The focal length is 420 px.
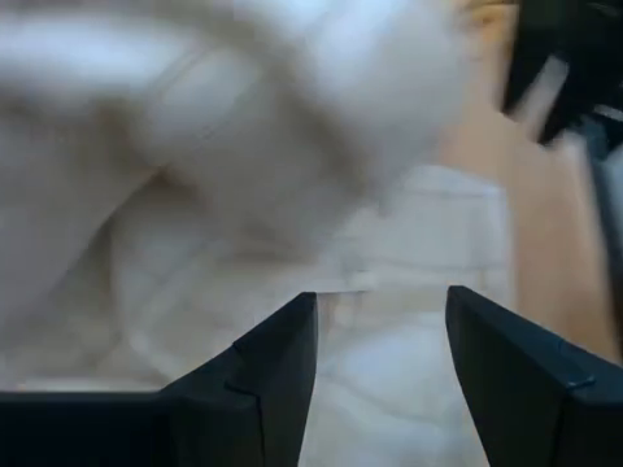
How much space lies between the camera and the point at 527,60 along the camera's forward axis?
0.579 ft

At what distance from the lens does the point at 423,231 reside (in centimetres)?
21.9

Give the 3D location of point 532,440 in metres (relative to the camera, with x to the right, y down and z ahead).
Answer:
(0.035, 0.033, 0.064)

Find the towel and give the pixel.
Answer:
[247,195]

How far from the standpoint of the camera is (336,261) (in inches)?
7.74

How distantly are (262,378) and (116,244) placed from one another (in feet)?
0.41

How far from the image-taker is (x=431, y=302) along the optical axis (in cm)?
19.6

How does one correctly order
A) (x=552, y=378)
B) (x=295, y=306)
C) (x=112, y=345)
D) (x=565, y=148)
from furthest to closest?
(x=565, y=148), (x=112, y=345), (x=295, y=306), (x=552, y=378)

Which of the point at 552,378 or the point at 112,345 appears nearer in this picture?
the point at 552,378

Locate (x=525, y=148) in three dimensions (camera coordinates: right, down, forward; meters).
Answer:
(0.148, -0.059, 0.281)

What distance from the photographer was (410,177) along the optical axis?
0.24 m

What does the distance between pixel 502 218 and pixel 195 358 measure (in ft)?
0.60

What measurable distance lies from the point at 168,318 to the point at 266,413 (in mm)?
113

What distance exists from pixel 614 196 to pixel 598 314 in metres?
0.11

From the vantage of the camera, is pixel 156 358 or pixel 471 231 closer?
pixel 156 358

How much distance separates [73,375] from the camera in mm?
149

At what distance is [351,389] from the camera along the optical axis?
166 mm

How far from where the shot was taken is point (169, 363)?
158 millimetres
